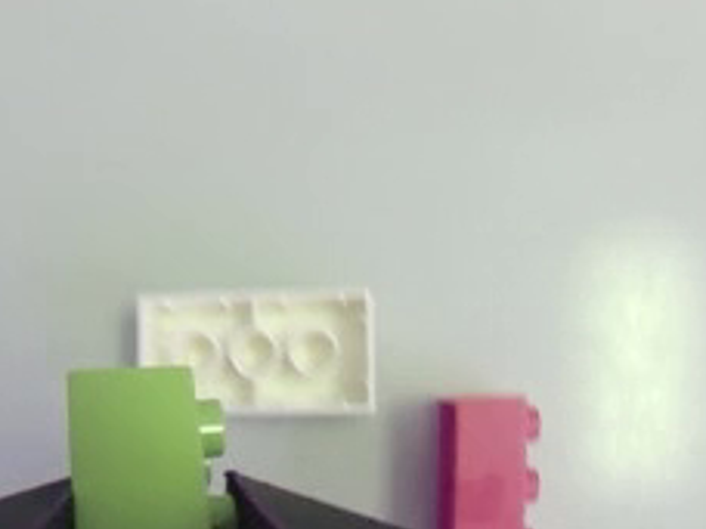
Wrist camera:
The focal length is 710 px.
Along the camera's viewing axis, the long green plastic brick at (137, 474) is eleven centimetres out.
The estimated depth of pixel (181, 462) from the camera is eleven centimetres.
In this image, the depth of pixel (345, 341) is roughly nineteen centimetres.
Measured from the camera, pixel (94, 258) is twenty-one centimetres away.
